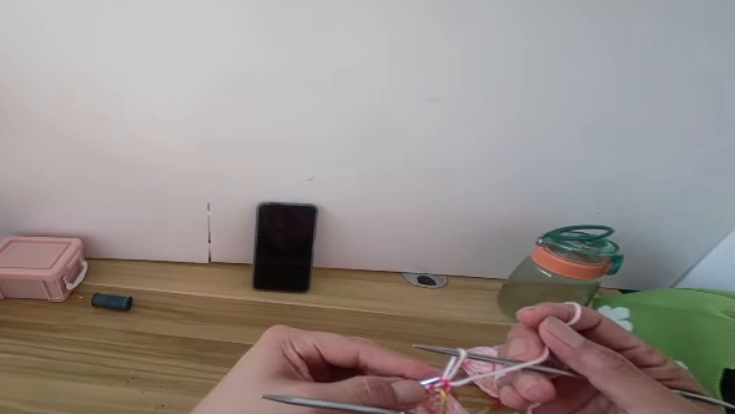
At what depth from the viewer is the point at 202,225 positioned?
24.90 inches

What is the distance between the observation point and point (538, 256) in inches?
22.41

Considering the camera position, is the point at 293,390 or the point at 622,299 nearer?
the point at 293,390

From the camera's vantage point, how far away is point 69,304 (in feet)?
1.43

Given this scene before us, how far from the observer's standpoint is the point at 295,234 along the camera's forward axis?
0.53 meters

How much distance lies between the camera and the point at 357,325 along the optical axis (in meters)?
0.52

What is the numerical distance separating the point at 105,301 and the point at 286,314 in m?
0.24

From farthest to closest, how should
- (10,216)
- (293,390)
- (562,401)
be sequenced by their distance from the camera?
(10,216) > (562,401) > (293,390)

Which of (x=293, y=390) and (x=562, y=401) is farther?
(x=562, y=401)

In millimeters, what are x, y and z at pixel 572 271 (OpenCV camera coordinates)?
(210, 92, 564)

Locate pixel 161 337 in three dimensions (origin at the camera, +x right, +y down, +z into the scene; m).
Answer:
(-0.236, 0.209, 0.431)

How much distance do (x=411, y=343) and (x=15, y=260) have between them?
505mm

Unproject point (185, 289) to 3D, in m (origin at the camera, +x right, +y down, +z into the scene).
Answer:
(-0.247, 0.158, 0.517)

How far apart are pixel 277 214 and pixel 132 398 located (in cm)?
30.9

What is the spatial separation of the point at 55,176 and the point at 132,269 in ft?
1.12

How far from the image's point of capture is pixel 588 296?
0.58 meters

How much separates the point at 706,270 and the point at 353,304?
448 millimetres

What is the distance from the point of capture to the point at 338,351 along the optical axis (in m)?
0.22

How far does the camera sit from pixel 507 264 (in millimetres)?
700

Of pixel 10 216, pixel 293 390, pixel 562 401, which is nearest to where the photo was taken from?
pixel 293 390

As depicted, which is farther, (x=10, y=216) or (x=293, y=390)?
(x=10, y=216)

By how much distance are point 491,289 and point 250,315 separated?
0.34 metres

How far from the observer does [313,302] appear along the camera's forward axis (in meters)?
0.55
